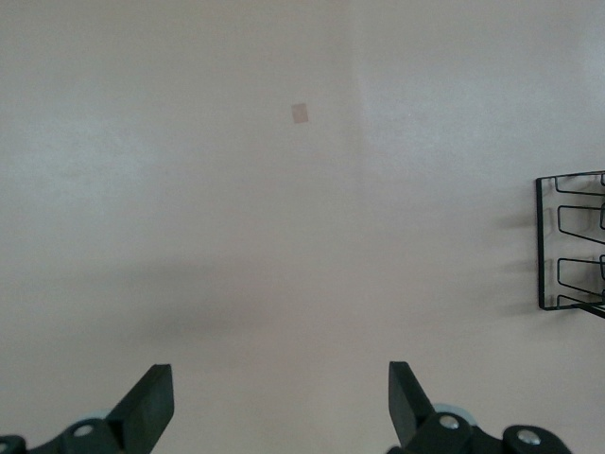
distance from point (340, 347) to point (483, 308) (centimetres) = 25.5
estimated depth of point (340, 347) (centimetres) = 63.4
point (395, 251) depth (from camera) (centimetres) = 61.5
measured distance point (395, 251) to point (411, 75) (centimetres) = 28.5
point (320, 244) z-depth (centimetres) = 61.3
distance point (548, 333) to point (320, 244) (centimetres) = 42.9
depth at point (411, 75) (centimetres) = 58.1
